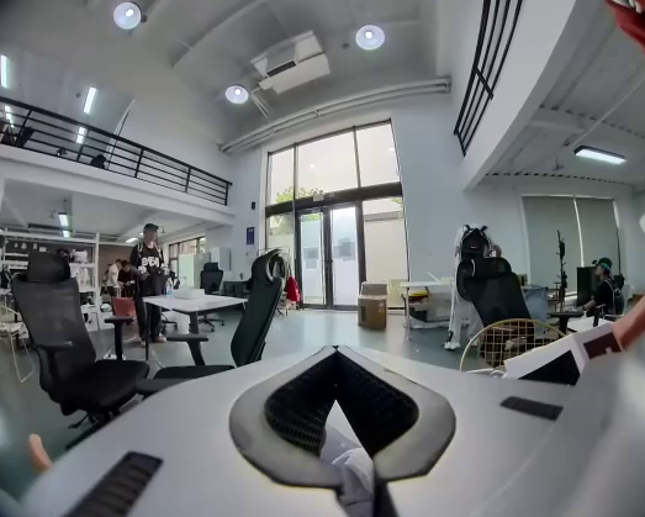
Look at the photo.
dist point <190, 257> to point <248, 267>?
(A) 11.0 m
(B) 5.6 m
(C) 2.8 m
C
What is the Euclidean distance between point <184, 256> and point <411, 201>?
(A) 10.1 m
(B) 7.2 m
B
Tell which is farther away: point <287, 326> or point <190, 257>.
(A) point <287, 326>
(B) point <190, 257>
B
Please give distance of point <287, 326> from point <377, 158>.
(A) 19.6 m
(B) 6.6 m
(C) 3.9 m
(D) 11.4 m
C
Of point <377, 158> and point <184, 256>, which has the smaller depth?
(A) point <184, 256>
(B) point <377, 158>
B
Could you estimate how much farther point <248, 267> is from the camera than point <411, 201>?
(A) 3.1 m
(B) 2.1 m
(C) 1.3 m
(D) 4.8 m
C
Give me the depth of point <217, 214>.
(A) 4.5 m
(B) 7.5 m
A
